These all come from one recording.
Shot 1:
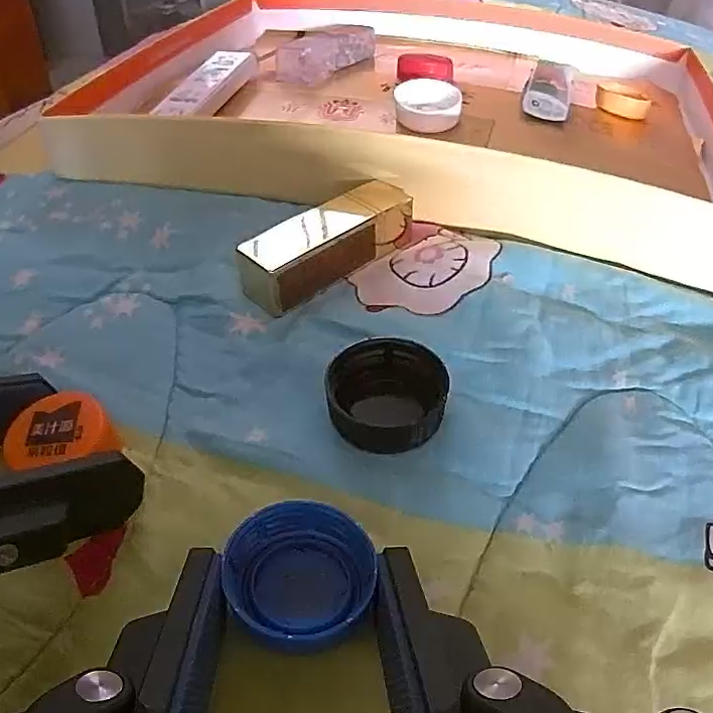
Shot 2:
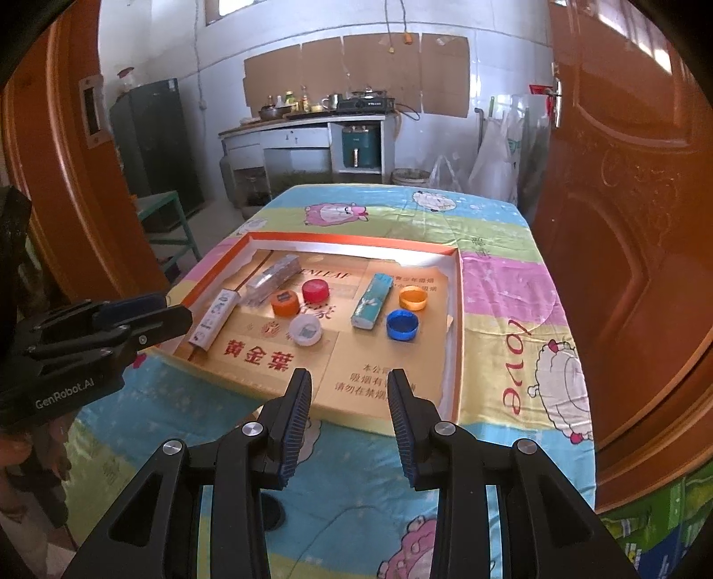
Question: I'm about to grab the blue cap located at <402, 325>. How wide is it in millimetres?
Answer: Approximately 32 mm.

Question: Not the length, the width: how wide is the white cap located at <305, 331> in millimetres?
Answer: I'd estimate 33 mm.

